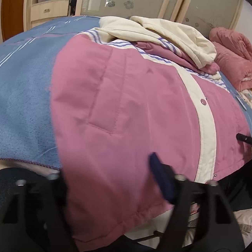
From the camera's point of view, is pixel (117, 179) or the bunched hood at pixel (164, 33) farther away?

The bunched hood at pixel (164, 33)

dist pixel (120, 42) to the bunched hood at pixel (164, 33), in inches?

6.0 in

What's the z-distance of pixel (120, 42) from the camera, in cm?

21.1 cm

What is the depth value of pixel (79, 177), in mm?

79 mm

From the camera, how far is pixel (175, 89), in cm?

16.9 cm

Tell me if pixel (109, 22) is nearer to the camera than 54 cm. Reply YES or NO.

YES

